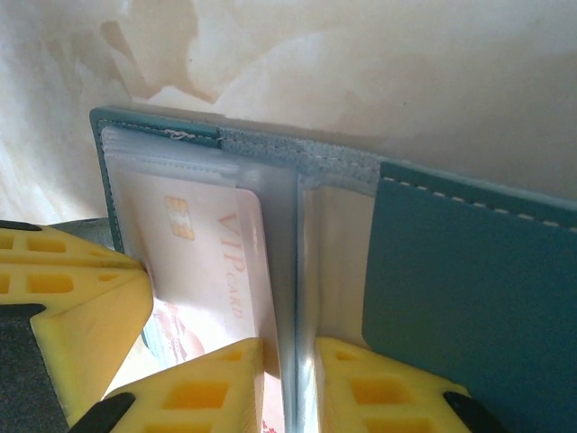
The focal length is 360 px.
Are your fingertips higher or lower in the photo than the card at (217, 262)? In the photo, the fingertips appear lower than the card at (217, 262).
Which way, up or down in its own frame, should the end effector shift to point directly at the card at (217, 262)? Go up.
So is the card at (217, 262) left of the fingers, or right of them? From what I can see, left.
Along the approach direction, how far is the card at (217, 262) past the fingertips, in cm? 0.9 cm.
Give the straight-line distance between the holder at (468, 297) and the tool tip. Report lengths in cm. It's 5.0 cm.
